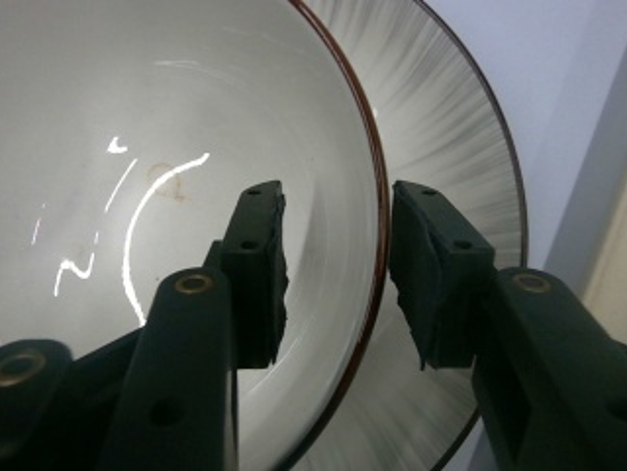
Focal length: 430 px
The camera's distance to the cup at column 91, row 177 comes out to 15.1 cm.
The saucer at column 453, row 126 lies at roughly 13.4 cm from the camera.
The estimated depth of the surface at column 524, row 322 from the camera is 6.3 cm.
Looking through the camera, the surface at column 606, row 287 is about 12.7 cm away.
